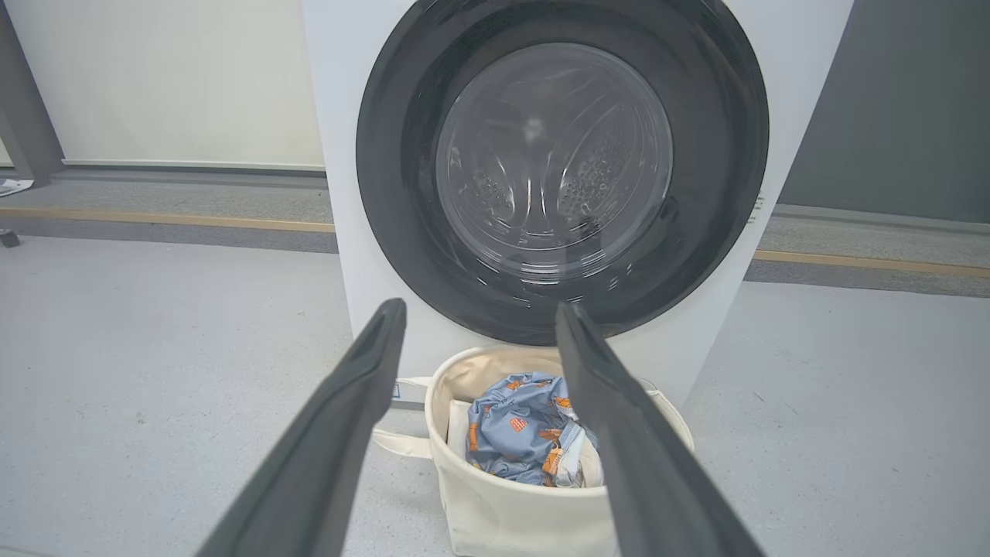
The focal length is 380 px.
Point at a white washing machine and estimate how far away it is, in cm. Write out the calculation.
Position in the image: (561, 134)
Endpoints: (332, 202), (774, 202)
Apparent size = 774 - 332 = 442 px
Actual size: about 59.5 cm
Distance = focal length * actual size / apparent size = 380 * 59.5 / 442 = 51.2 cm
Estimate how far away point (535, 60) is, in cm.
42.7
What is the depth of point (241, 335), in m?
0.94
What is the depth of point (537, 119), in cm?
46.9
